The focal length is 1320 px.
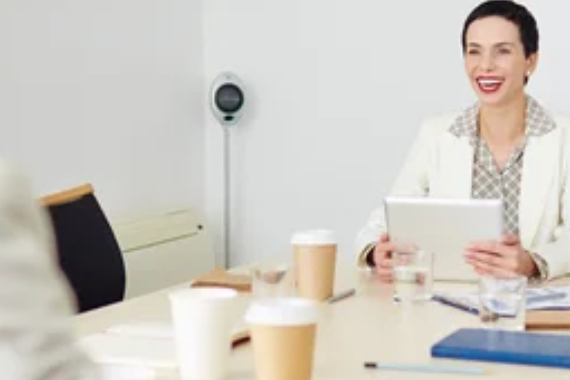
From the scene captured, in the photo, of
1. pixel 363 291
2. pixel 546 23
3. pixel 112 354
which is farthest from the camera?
pixel 546 23

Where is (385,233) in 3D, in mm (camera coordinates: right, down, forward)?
(234, 101, 3058)

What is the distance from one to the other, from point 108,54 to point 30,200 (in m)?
4.03

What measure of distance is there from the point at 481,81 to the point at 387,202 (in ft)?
2.50

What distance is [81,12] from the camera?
470cm

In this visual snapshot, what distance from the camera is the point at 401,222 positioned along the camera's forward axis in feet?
9.07

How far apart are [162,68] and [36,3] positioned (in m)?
0.91

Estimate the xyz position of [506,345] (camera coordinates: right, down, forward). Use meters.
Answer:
(0.34, 0.24, 2.00)

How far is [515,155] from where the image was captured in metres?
3.34

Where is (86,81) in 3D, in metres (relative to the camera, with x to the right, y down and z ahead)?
(-0.69, -0.38, 4.72)

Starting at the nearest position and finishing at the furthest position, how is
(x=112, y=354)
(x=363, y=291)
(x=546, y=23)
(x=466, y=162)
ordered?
1. (x=112, y=354)
2. (x=363, y=291)
3. (x=466, y=162)
4. (x=546, y=23)

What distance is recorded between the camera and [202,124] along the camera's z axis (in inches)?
220

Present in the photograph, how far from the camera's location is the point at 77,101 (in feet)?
15.3

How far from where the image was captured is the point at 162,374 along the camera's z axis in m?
1.90

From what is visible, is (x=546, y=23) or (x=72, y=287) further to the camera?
(x=546, y=23)

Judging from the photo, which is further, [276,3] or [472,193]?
[276,3]

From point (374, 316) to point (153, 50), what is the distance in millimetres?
2949

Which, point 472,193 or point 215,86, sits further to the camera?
point 215,86

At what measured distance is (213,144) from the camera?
18.4 ft

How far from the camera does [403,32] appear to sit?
205 inches

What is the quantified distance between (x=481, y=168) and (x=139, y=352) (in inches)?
61.7

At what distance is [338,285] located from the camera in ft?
9.35

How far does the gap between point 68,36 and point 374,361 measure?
287 cm
